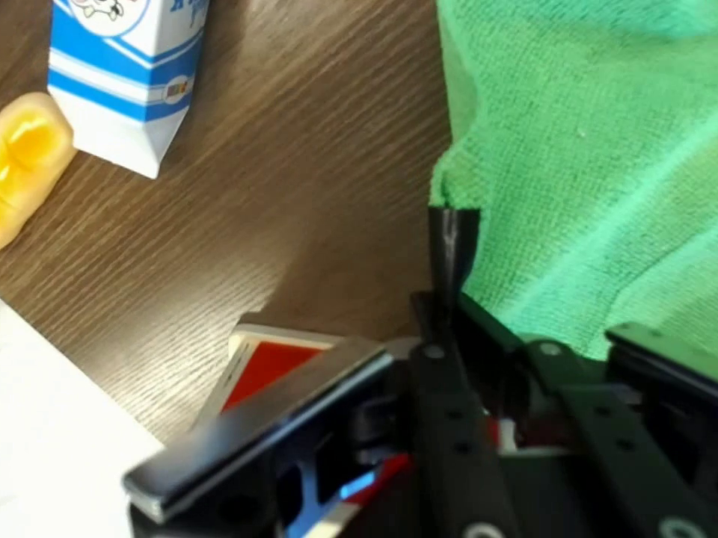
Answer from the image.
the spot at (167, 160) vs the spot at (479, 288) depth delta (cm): 6.8
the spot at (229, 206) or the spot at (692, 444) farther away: spot at (229, 206)
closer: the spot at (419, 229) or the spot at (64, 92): spot at (64, 92)
